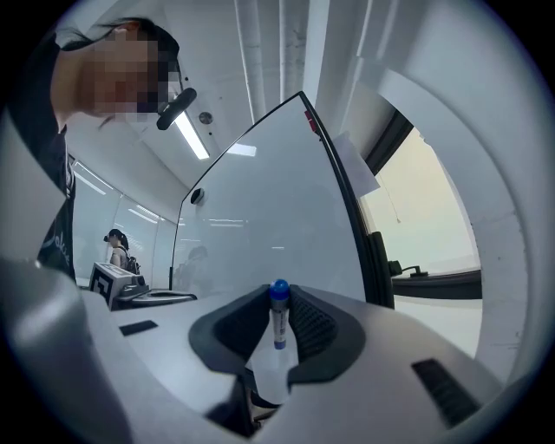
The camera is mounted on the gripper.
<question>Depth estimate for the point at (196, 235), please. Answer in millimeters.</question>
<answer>614 millimeters</answer>
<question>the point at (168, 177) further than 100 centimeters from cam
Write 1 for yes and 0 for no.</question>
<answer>1</answer>
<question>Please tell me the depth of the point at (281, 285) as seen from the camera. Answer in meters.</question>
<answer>0.100 meters</answer>
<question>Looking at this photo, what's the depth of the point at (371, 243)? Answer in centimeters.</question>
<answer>17.3 centimeters</answer>
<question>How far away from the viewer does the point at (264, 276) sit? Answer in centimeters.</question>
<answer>29.3 centimeters</answer>
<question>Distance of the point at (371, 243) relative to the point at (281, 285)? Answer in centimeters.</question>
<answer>15.8 centimeters</answer>
